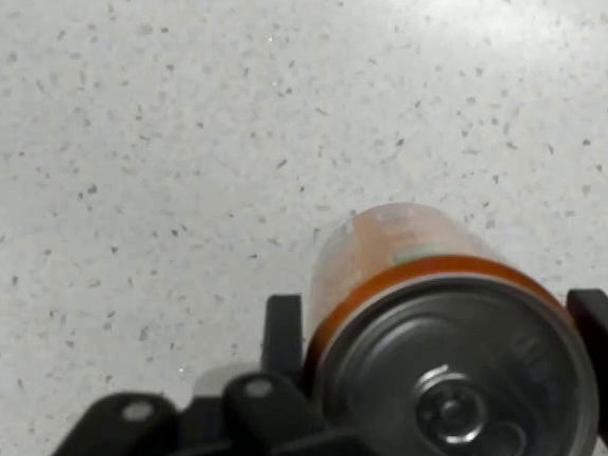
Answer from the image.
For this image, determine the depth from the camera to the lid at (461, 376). 0.148 meters, roughly.
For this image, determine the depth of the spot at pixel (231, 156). 0.269 meters, roughly.
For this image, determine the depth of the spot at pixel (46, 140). 0.266 meters, roughly.
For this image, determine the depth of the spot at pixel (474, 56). 0.270 meters, roughly.
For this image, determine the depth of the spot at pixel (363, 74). 0.269 meters, roughly.
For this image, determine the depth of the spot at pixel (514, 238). 0.275 meters, roughly.
